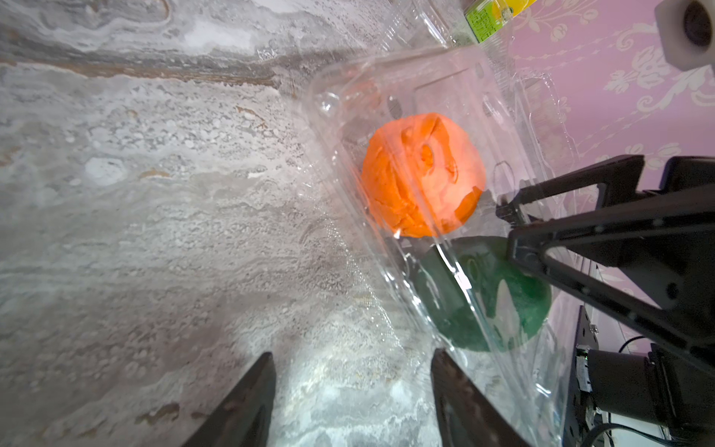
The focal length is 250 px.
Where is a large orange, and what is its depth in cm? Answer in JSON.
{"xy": [423, 159], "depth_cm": 12.6}
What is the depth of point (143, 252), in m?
0.092
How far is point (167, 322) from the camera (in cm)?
9.2
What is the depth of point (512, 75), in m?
0.441
